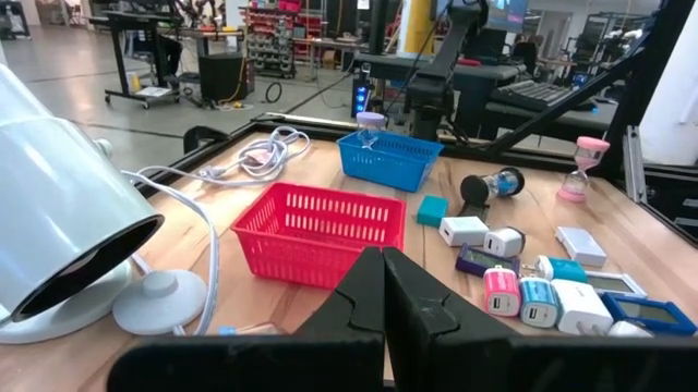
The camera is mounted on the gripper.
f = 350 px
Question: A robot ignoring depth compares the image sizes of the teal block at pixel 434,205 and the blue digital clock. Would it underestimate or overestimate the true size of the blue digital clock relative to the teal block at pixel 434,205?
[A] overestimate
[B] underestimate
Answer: A

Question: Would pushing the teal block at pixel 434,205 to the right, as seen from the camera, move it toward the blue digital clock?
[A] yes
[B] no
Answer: A

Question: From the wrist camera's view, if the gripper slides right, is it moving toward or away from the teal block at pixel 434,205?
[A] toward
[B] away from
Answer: A

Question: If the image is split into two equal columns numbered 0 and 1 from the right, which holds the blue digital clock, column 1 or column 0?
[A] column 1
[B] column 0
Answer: B

